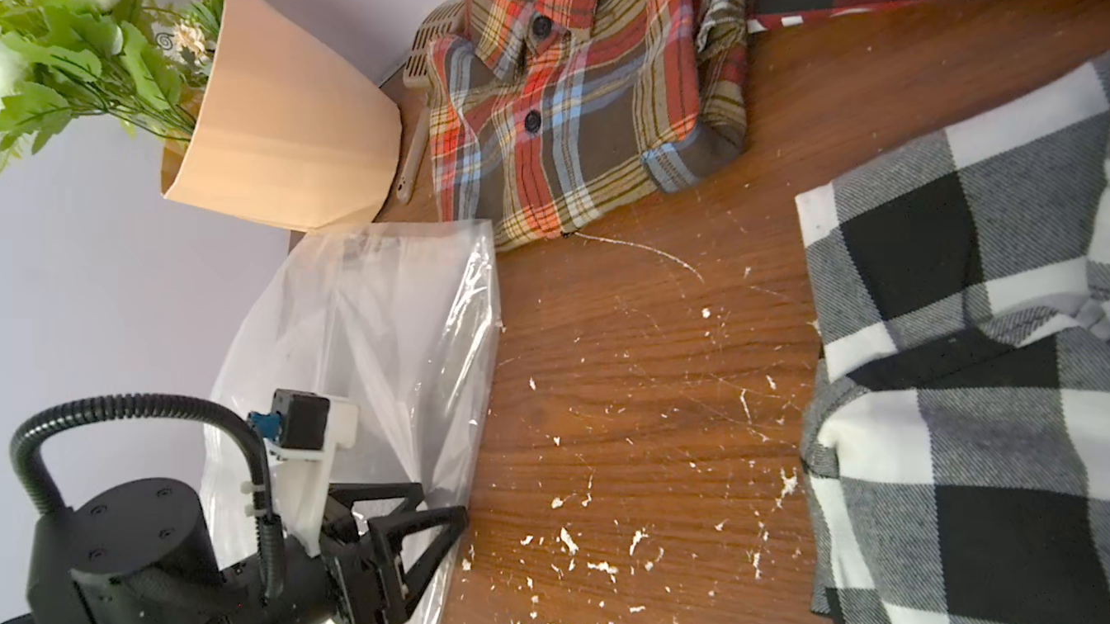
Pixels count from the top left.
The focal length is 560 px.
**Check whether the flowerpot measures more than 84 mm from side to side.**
Yes

